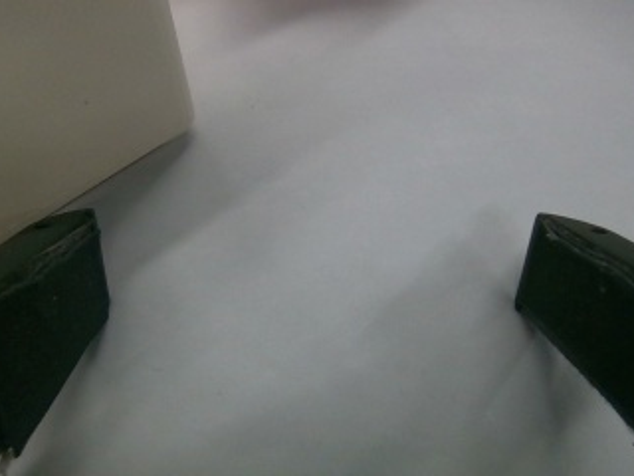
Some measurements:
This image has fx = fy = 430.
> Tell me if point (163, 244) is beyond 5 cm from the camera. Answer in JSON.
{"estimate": true}
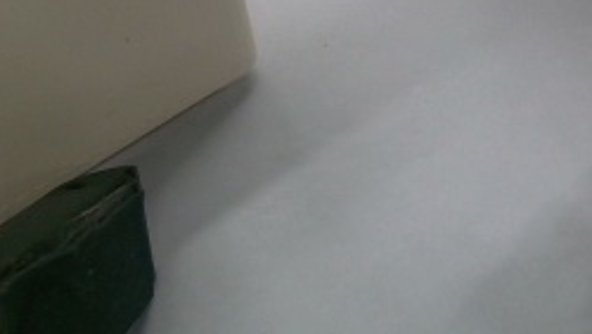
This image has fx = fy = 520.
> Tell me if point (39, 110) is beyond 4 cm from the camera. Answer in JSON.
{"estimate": true}
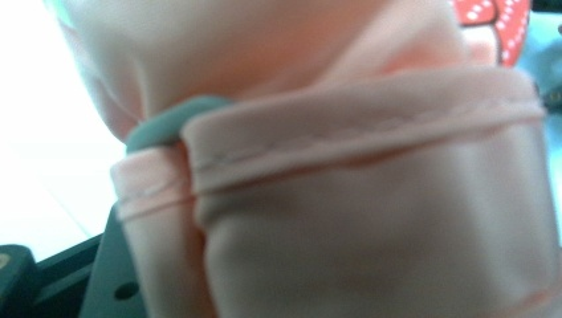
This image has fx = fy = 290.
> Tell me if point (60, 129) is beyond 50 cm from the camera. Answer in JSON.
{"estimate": false}
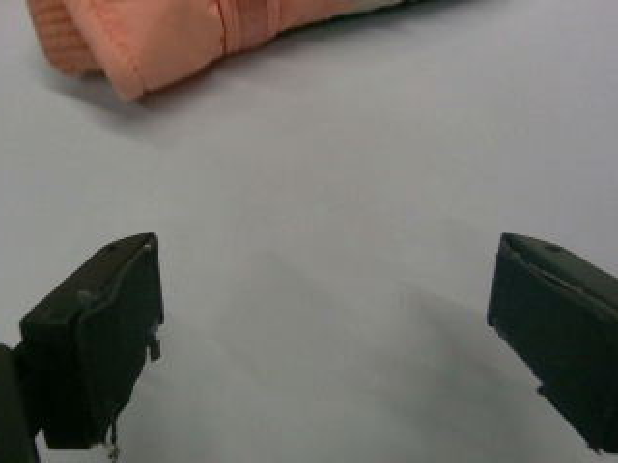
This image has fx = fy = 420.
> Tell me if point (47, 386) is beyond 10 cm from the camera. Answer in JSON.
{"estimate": false}
